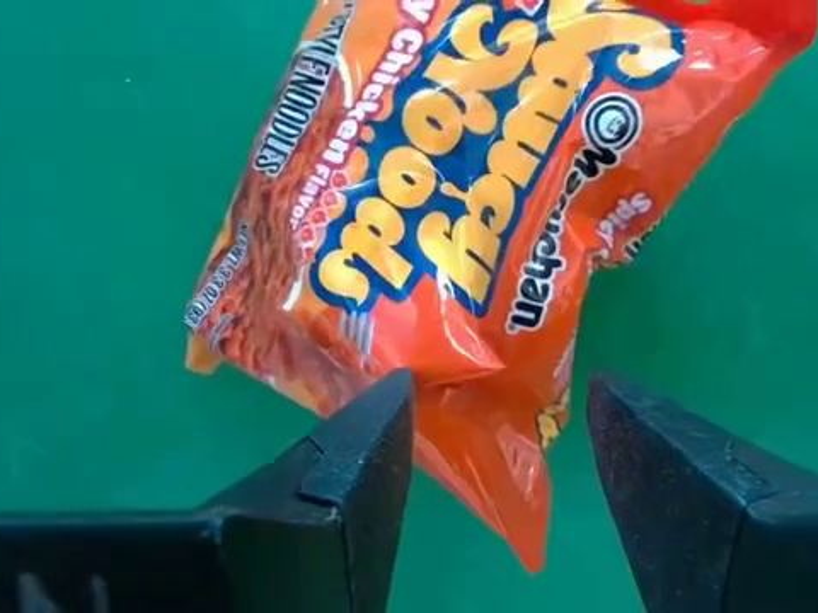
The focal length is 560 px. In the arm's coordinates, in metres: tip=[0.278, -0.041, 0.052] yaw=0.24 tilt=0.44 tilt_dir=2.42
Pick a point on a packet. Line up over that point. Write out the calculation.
Packet: at (489, 135)
Spot straight below the gripper: (522, 397)
Error right in the image ≈ -0.006 m
Error up in the image ≈ 0.054 m
Image right, in the arm's axes = (cos(yaw), sin(yaw)) = (cos(0.24), sin(0.24)) = (0.971, 0.238)
Image up, in the arm's axes = (-sin(yaw), cos(yaw)) = (-0.238, 0.971)
Move = error right * image right + error up * image up = -0.006 * (0.971, 0.238) + 0.054 * (-0.238, 0.971) = (-0.019, 0.051) m
Target = tip + move = (0.278, -0.041) + (-0.019, 0.051) = (0.259, 0.010) m
Length of the move = sqrt((-0.019)^2 + 0.051^2) = 0.054 m
Lined up before the move (within 0.02 m)? 0.054 >= 0.02, so no
